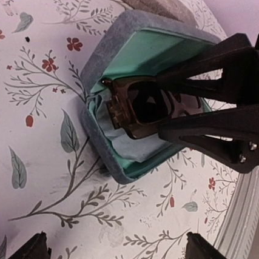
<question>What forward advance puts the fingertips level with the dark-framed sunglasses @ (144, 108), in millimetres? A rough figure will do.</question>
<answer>Still 91mm.</answer>
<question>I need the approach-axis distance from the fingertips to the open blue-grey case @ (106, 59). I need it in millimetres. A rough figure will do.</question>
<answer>Around 66mm to go.</answer>
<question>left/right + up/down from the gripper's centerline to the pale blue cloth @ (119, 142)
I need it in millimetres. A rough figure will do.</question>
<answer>Move 2mm right and 21mm up to align with the pale blue cloth @ (119, 142).</answer>
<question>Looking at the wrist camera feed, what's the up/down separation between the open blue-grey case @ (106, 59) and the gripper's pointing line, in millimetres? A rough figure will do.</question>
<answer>Jog 81mm up.</answer>
